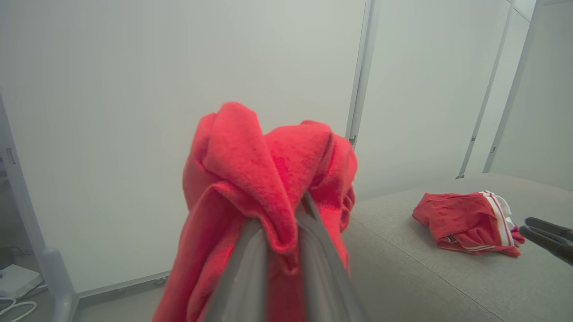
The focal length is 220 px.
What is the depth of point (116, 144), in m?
0.53
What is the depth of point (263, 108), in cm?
69.0
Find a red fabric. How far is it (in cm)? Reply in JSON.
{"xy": [462, 217], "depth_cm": 43.6}
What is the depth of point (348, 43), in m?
0.76
